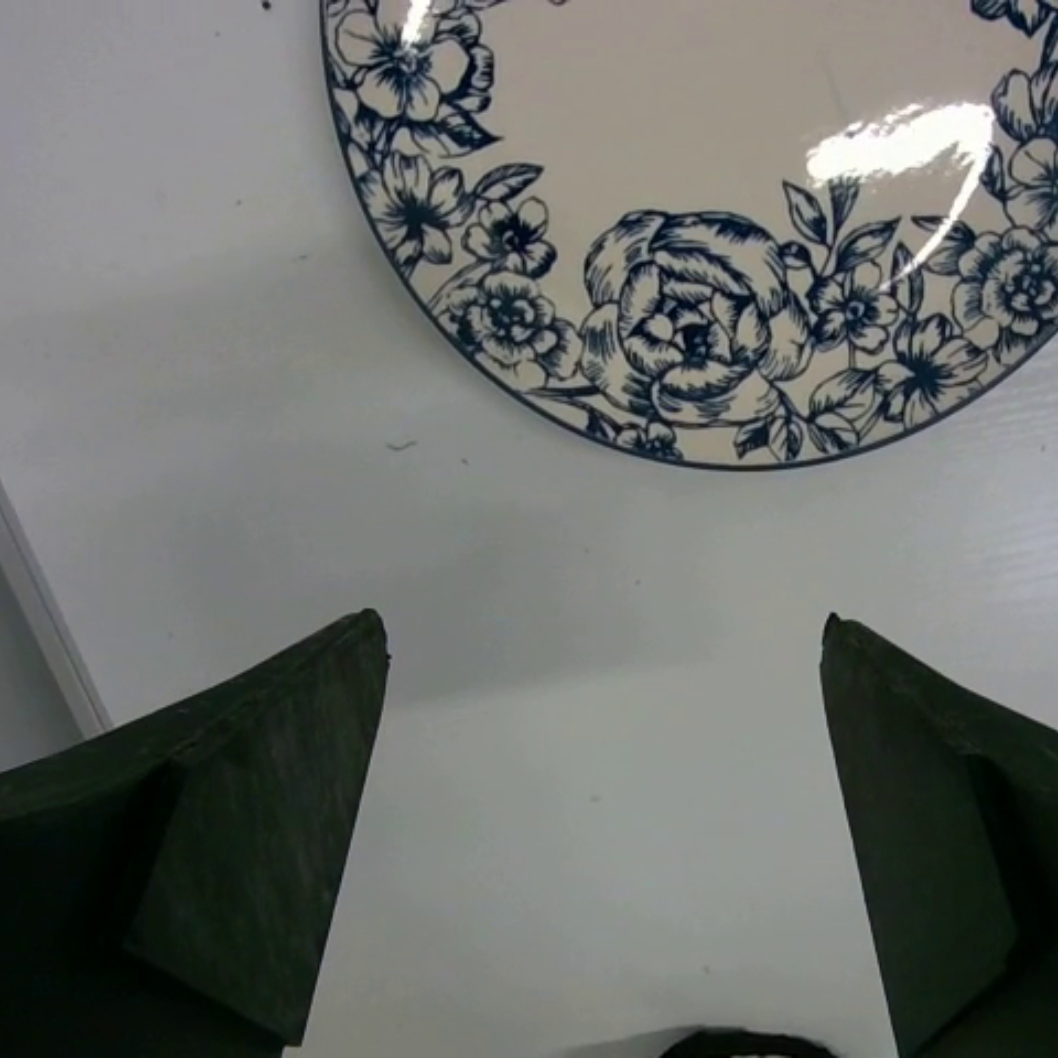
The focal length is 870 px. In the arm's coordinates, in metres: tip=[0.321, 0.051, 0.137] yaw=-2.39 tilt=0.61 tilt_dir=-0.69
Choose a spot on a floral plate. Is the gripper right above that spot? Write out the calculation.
Floral plate: pixel (732, 232)
Going straight down, the gripper lands at: (651, 482)
Error right in the image ≈ 0.024 m
Error up in the image ≈ 0.074 m
Image right, in the arm's axes = (cos(yaw), sin(yaw)) = (cos(-2.39), sin(-2.39)) = (-0.731, -0.683)
Image up, in the arm's axes = (-sin(yaw), cos(yaw)) = (0.683, -0.731)
Move = error right · image right + error up · image up = 0.024 · (-0.731, -0.683) + 0.074 · (0.683, -0.731) = (0.033, -0.070) m
Goal = tip + move = (0.321, 0.051) + (0.033, -0.070) = (0.354, -0.019) m
Distance to move = √(0.033² + (-0.070)²) = 0.077 m
Lined up (within 0.02 m)? 0.077 ≥ 0.02, so no
